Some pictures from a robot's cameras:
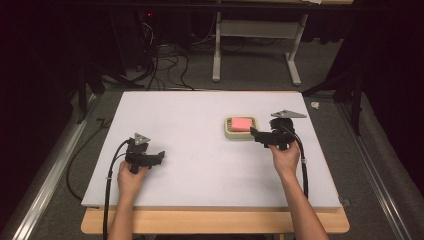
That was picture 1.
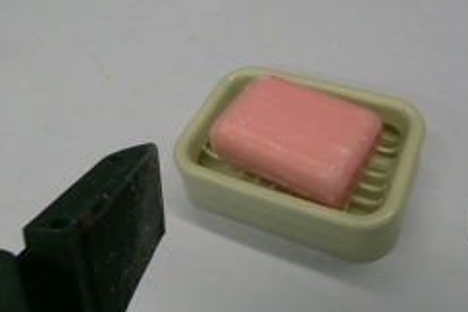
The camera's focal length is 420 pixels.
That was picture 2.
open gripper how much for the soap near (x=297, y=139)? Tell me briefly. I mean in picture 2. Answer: For the soap near (x=297, y=139), the width is 3.0 inches.
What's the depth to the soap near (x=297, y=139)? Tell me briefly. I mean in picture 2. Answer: The soap near (x=297, y=139) is at a depth of 8.0 inches.
